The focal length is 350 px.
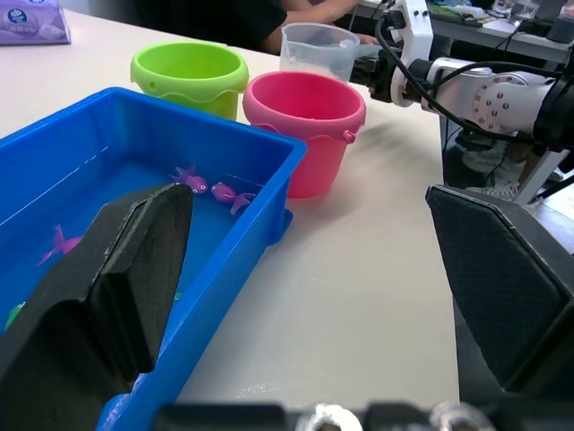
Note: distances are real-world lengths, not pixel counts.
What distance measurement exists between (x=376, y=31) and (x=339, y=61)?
2.33 inches

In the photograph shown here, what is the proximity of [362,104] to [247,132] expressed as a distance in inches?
4.24

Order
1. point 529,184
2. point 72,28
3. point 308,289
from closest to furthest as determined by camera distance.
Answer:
point 308,289 < point 72,28 < point 529,184

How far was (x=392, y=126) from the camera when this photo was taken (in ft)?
1.51

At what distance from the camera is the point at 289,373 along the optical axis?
0.691ft

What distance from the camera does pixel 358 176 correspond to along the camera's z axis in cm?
37.6

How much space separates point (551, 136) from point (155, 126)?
0.35 m

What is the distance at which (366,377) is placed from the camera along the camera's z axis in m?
0.21

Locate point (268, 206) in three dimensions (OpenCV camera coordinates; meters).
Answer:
(-0.010, -0.005, 0.235)

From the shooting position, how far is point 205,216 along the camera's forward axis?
29.6 cm

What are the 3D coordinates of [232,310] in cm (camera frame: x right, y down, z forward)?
(-3.5, 6.5, 23.7)

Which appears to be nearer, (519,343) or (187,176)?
(519,343)

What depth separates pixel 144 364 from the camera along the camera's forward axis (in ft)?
0.22

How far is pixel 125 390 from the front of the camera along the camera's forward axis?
68 millimetres

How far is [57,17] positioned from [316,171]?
20.33 inches

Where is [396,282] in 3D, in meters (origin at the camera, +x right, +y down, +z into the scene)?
(0.089, 0.054, 0.275)

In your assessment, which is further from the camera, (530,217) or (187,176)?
(187,176)

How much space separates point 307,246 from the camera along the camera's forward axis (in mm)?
293

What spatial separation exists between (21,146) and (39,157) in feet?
0.06

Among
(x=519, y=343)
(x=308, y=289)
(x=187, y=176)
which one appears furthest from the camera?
(x=187, y=176)

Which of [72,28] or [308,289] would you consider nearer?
[308,289]

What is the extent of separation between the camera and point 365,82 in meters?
0.43

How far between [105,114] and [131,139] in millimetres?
31
